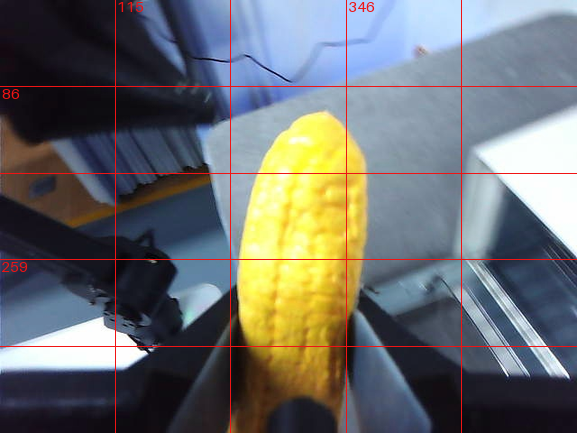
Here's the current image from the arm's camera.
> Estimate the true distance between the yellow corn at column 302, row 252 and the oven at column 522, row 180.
about 0.294 metres
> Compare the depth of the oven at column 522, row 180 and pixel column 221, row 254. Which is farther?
pixel column 221, row 254
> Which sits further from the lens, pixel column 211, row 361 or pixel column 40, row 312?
pixel column 40, row 312
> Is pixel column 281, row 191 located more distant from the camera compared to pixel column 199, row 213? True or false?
false
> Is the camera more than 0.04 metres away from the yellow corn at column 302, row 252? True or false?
true
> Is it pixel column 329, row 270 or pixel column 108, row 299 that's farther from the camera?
pixel column 108, row 299
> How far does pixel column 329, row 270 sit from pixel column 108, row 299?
about 0.406 metres
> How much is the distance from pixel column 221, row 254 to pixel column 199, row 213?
about 0.243 metres
